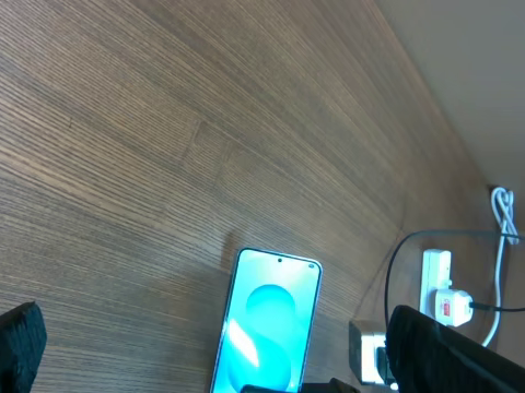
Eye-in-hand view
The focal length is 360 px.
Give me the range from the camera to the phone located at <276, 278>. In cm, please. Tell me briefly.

The camera is 28.4 cm from the phone located at <276, 278>.

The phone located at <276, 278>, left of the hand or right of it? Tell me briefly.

That's right.

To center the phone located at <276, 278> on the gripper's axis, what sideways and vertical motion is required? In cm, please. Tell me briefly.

Shift 4.4 cm right and 11.1 cm down.

